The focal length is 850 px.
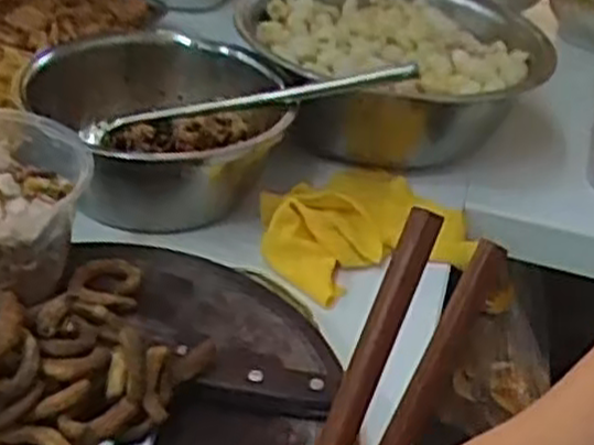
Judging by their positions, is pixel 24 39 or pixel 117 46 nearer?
pixel 117 46

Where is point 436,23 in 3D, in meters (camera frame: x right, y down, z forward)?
(0.169, -0.240, 1.028)

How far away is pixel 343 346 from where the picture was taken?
683 mm

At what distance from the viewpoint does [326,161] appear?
0.952 m

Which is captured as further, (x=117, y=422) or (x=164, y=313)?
(x=164, y=313)

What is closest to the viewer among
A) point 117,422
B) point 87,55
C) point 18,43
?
point 117,422

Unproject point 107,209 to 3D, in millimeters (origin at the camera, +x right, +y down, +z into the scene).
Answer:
(-177, -12, 787)

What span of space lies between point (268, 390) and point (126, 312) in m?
0.140

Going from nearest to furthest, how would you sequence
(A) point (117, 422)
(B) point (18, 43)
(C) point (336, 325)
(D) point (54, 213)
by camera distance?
(A) point (117, 422), (D) point (54, 213), (C) point (336, 325), (B) point (18, 43)

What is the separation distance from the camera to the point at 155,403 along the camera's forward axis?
54.2 cm

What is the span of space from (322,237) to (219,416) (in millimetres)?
250

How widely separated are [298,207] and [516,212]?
0.282m

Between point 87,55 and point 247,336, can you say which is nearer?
point 247,336

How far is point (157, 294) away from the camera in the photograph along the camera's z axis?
2.228 feet

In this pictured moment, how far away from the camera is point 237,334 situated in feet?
2.169

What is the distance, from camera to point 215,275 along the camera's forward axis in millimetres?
707

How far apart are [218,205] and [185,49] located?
214 mm

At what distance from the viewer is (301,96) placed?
2.789 ft

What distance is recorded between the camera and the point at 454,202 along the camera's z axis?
1038mm

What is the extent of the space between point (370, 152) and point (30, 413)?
1.718 feet

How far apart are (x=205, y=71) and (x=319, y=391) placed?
478 millimetres

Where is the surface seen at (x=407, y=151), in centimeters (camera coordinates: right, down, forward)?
(12.1, -7.8, 93.5)

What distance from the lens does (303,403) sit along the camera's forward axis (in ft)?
1.932
